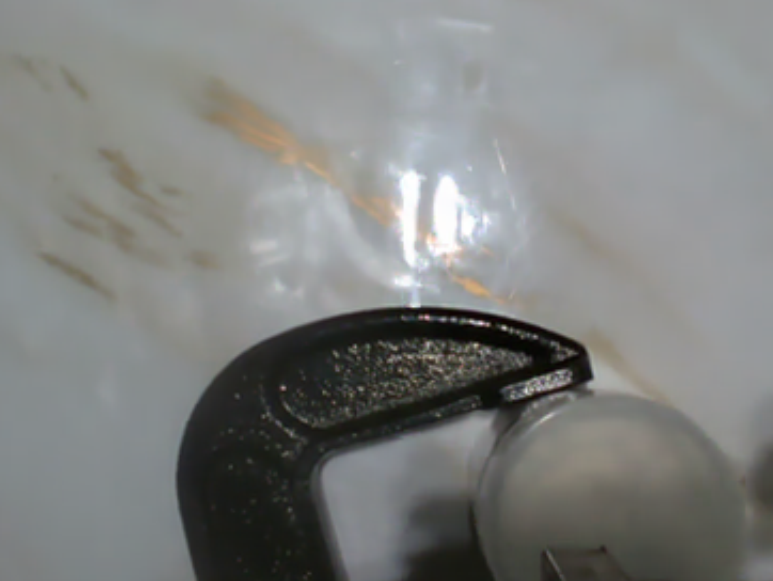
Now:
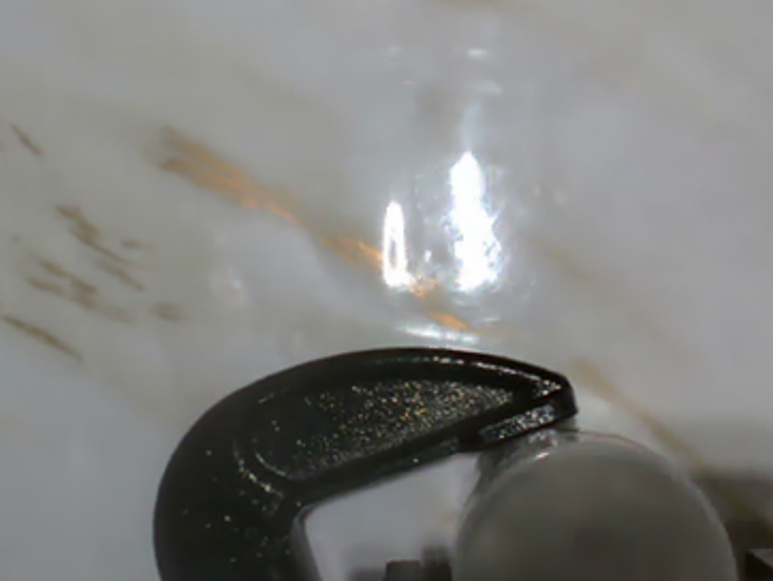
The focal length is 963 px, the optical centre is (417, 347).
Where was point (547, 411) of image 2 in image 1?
[565, 374]
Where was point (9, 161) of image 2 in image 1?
[55, 101]
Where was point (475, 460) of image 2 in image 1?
[492, 417]
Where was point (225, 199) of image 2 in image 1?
[264, 154]
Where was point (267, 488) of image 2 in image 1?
[291, 433]
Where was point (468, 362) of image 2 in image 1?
[492, 324]
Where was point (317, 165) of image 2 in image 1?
[355, 128]
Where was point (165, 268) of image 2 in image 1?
[202, 216]
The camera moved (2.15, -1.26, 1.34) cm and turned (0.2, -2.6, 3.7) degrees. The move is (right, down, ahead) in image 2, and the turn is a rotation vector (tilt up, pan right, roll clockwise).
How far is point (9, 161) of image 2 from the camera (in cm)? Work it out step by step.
In image 1: (55, 101)
Lens distortion: small
With the camera's turn undone = (55, 101) rotated by (-0.2, 2.6, -3.7) degrees = (90, 131)
Shift in x = 90 - 9 = 81 px
Pixels from centre = 90 - 417 = -327 px
Depth = (focal length * move right - pixels from centre * move ahead) / shift = (963 * 2.15 - (-327) * 1.34) / 81 = (2070.45 - (-438.18)) / 81 = 2508.63 / 81 = 31.0 cm
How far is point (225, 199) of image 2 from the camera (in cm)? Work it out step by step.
In image 1: (264, 154)
Lens distortion: small
With the camera's turn undone = (264, 154) rotated by (-0.2, 2.6, -3.7) degrees = (297, 168)
Shift in x = 297 - 225 = 72 px
Pixels from centre = 297 - 417 = -120 px
Depth = (focal length * move right - pixels from centre * move ahead) / shift = (963 * 2.15 - (-120) * 1.34) / 72 = (2070.45 - (-160.8)) / 72 = 2231.25 / 72 = 31.0 cm
